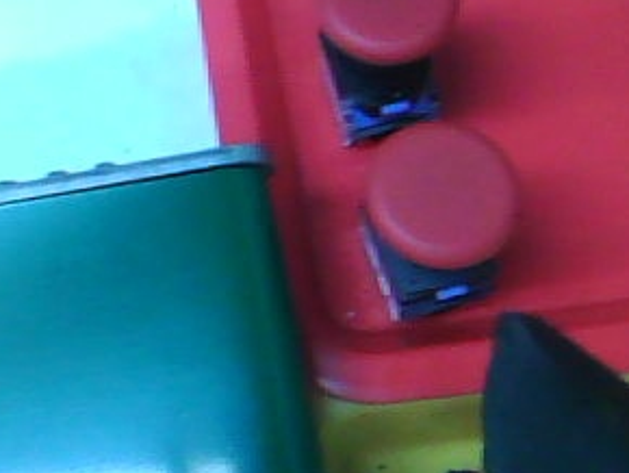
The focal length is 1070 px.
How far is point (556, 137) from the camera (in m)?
0.343
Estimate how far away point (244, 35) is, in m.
0.340
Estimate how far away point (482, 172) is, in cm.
26.4
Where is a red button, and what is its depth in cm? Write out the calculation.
Position in the image: (441, 187)
Endpoints: (367, 195), (517, 195)
Span in the image = 517 − 367 = 150 px
Actual span ≈ 3.6 cm
Distance = focal length × actual span ÷ span in the image = 1070 × 3.6 ÷ 150 = 25.7 cm
